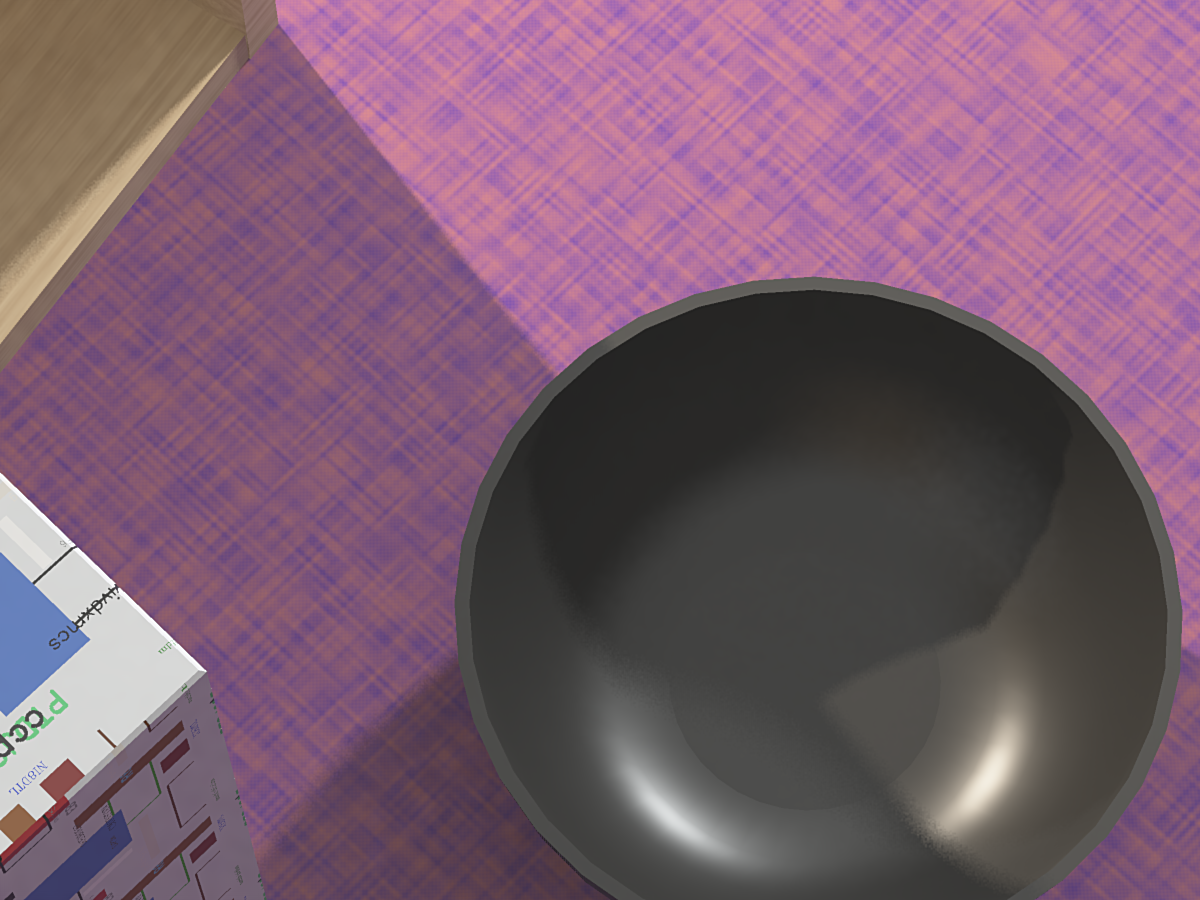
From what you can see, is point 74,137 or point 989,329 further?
point 74,137

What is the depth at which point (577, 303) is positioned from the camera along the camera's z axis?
834 mm

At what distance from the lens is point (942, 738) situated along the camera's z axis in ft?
2.597

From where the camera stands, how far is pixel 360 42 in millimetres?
858

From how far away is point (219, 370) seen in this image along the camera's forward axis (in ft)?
2.711

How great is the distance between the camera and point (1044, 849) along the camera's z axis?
0.758 meters

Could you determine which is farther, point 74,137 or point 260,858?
point 74,137

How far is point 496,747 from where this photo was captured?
29.24 inches

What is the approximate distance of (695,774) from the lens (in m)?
0.788

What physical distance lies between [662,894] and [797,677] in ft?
0.209

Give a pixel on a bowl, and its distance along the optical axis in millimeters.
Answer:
(818,605), 803 millimeters

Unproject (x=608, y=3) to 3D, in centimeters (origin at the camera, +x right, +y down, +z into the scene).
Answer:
(0.2, -10.2, 86.2)

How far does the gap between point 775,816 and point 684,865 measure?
2.5 centimetres

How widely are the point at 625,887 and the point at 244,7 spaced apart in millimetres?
226

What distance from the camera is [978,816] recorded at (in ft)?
2.556

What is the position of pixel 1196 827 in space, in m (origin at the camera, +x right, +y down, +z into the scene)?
(0.125, 0.079, 0.789)
